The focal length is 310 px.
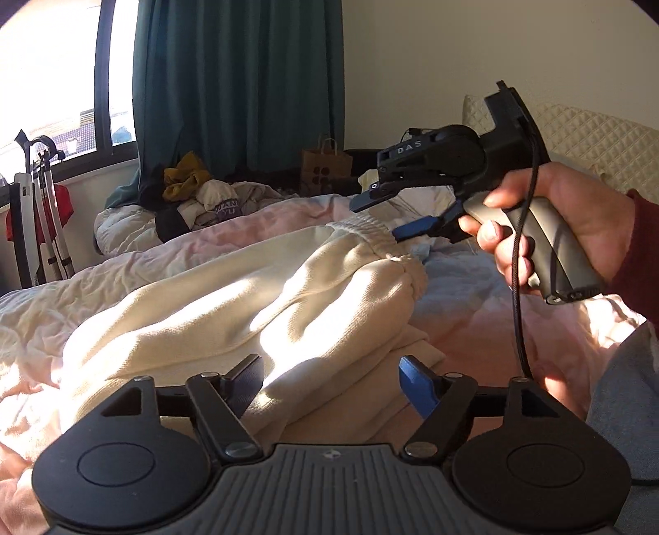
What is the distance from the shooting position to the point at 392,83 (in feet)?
5.145

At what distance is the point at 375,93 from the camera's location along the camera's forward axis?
1.689m

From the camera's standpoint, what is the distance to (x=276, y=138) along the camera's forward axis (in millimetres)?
1701

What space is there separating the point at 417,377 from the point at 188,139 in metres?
1.646

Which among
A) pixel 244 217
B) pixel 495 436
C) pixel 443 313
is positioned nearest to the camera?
pixel 495 436

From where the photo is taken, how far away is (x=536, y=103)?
0.996 metres

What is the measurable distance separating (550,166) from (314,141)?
1.953 m

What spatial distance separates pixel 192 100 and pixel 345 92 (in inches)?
42.69

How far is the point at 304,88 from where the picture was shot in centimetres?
169.7

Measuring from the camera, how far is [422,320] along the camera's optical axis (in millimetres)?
352

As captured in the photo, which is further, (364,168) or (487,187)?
(364,168)

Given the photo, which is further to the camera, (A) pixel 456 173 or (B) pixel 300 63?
(B) pixel 300 63

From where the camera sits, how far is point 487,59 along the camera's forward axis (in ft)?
3.605

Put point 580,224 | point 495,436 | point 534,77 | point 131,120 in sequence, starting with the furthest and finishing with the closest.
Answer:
1. point 131,120
2. point 534,77
3. point 580,224
4. point 495,436

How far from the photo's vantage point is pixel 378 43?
1.504 meters

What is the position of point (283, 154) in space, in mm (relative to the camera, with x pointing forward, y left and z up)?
(1771, 319, 827)

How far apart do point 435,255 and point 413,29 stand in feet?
5.474

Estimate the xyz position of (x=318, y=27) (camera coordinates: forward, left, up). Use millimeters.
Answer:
(1532, 109, 1769)

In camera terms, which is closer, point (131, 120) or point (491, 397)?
point (491, 397)

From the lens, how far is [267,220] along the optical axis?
25.31 inches

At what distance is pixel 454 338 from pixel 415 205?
0.569 m

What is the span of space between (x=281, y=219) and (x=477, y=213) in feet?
1.566

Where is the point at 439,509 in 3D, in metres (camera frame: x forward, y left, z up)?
(0.043, -0.019, -0.041)
